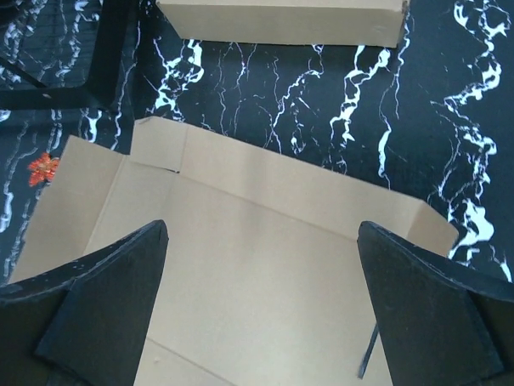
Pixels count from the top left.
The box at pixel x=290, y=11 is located twenty-seven centimetres from the end effector's fingertips.
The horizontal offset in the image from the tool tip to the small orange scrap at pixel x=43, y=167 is twenty-eight centimetres left.
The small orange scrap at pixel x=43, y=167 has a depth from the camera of forty-two centimetres.
